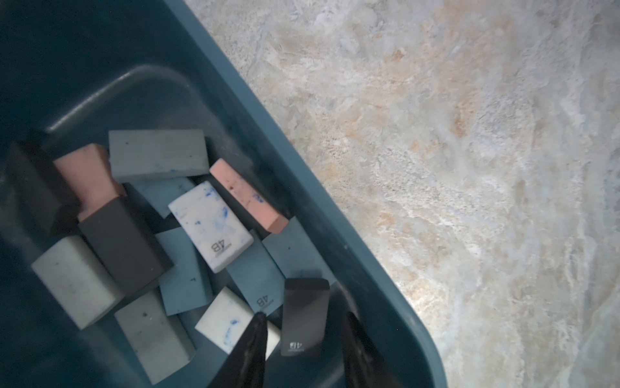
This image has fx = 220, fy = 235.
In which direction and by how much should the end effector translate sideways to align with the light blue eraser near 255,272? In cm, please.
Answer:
left: 2.9cm
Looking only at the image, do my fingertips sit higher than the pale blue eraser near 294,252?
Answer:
no
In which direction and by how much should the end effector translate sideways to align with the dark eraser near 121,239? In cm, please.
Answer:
left: 9.4cm
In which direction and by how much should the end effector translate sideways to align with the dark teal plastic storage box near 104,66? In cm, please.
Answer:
left: 11.2cm
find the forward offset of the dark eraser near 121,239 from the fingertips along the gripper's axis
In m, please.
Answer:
~0.028m
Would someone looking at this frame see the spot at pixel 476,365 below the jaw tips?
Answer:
yes
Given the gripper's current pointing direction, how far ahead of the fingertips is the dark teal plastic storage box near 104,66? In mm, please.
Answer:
~77mm
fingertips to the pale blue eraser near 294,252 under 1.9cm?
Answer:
no
